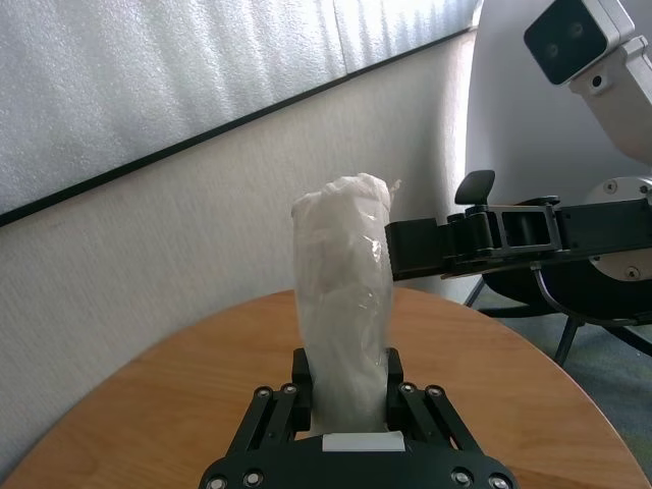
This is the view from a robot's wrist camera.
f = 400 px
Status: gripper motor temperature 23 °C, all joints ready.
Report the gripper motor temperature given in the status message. The gripper motor temperature is 23 °C.
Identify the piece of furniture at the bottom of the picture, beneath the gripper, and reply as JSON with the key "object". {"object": "round wooden table"}
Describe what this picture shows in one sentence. A black gripper holds an upright white item wrapped in translucent plastic above a round wooden table, while another robot arm reaches in from the right.
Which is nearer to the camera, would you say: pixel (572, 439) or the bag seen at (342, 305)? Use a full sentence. Between the bag seen at (342, 305) and pixel (572, 439), the nearer to the camera turns out to be the bag seen at (342, 305).
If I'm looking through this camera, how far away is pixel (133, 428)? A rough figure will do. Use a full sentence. The photo places pixel (133, 428) at a depth of 45 cm.
